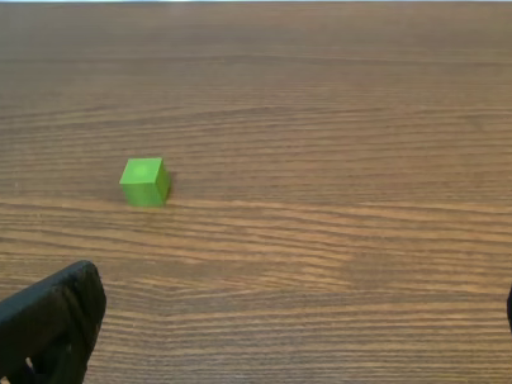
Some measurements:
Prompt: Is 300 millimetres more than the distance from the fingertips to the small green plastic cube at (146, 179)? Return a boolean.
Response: true

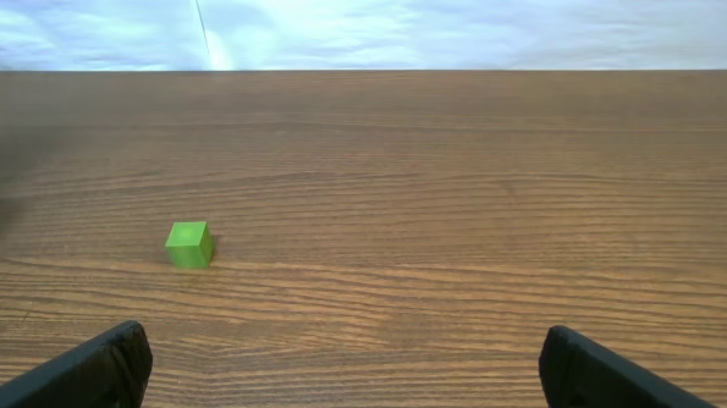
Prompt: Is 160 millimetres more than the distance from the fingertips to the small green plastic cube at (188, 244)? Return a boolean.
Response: false

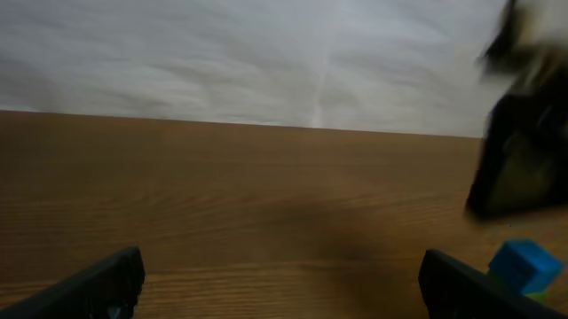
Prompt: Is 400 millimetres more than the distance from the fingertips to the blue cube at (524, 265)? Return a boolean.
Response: true

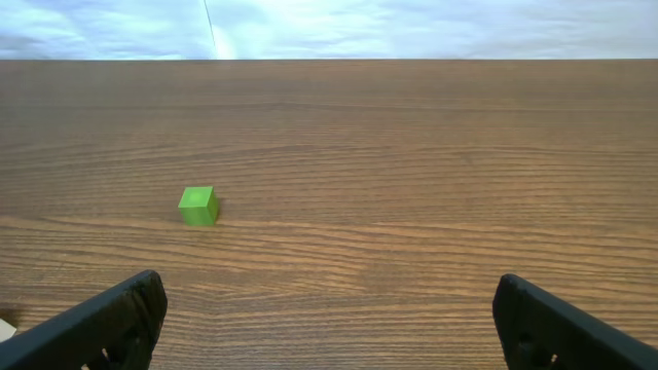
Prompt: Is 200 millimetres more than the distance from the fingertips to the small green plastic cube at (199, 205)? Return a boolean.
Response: false

